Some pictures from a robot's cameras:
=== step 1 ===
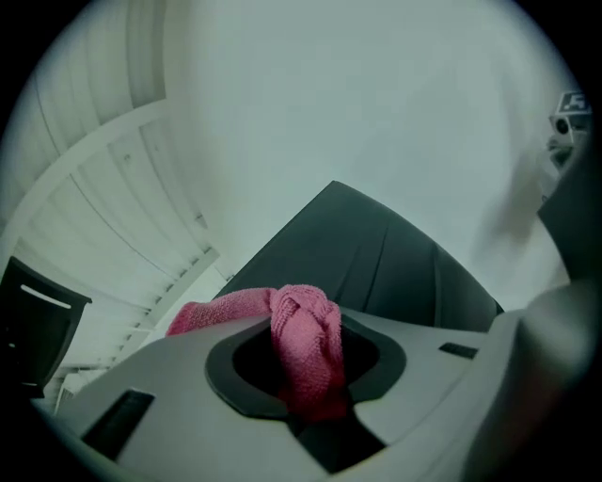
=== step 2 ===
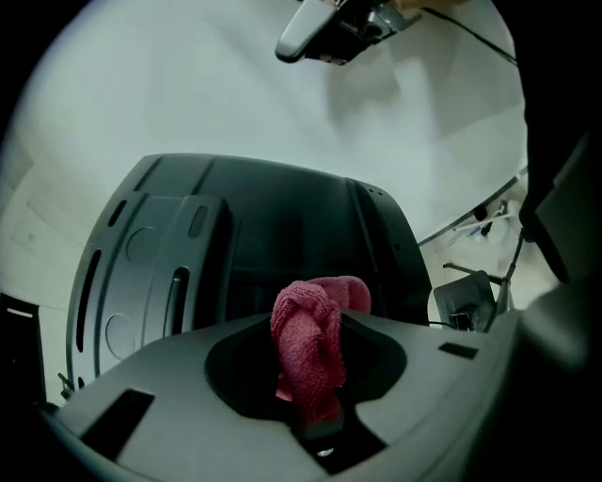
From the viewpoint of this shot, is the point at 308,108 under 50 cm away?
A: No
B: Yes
B
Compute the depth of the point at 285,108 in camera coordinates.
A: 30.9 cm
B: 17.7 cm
A
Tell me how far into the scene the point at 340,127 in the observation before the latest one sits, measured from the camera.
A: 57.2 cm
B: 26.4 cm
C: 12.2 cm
B
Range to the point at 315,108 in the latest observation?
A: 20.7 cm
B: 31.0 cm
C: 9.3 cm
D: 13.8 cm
B
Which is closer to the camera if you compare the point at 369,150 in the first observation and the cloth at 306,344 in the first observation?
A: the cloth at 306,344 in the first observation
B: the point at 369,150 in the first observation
A
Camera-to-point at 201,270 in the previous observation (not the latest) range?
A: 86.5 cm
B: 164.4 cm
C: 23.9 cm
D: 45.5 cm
B
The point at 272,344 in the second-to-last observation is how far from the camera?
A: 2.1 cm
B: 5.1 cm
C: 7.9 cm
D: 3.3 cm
C
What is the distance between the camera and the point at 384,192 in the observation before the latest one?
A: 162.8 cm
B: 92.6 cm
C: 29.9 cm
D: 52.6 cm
C
